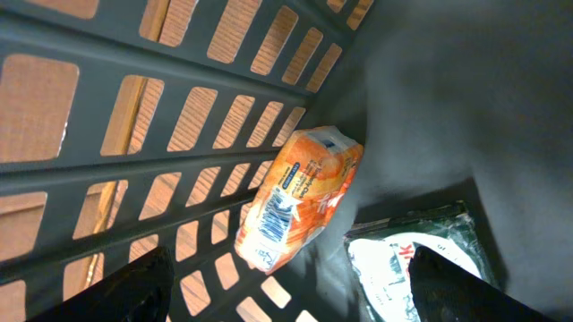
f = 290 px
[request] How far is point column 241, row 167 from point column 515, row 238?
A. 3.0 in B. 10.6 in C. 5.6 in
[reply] C. 5.6 in
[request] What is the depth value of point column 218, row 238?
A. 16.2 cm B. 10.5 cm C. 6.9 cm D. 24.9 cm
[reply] A. 16.2 cm
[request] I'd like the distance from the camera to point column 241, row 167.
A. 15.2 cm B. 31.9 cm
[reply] A. 15.2 cm
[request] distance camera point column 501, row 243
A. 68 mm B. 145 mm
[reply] B. 145 mm
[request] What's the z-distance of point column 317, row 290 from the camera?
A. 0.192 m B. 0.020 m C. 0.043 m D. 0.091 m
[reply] A. 0.192 m
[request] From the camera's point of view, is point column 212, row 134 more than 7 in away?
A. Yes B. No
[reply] B. No
